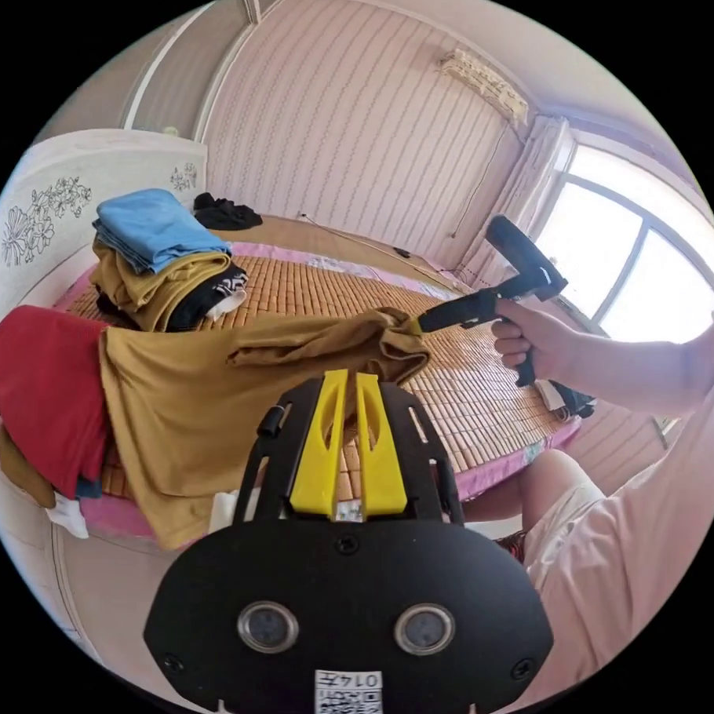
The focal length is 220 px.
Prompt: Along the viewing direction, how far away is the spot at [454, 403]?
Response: 50.7 cm or so.

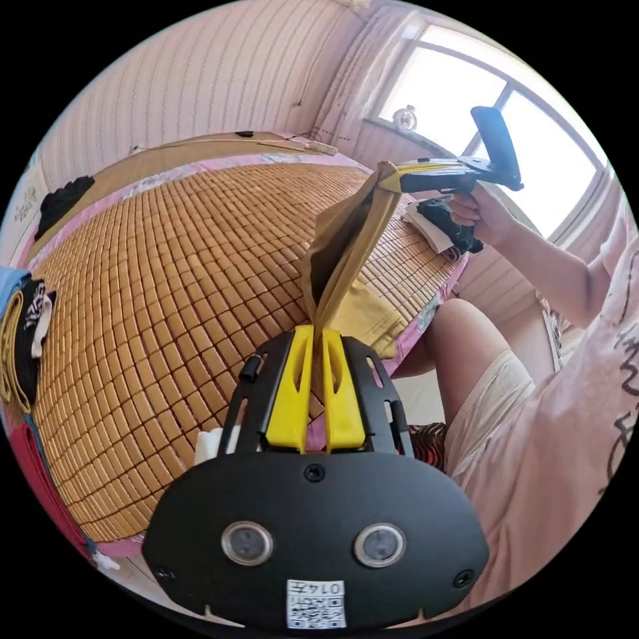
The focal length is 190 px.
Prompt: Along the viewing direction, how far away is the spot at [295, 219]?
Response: 43.2 cm or so.

